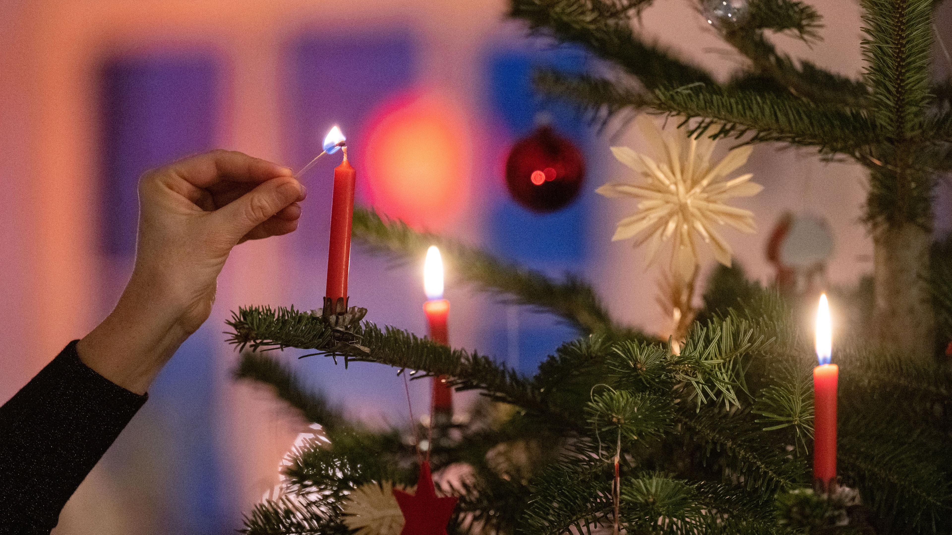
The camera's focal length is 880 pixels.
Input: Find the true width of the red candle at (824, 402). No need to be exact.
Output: 1cm
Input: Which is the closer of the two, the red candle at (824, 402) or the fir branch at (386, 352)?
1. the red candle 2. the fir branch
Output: 1
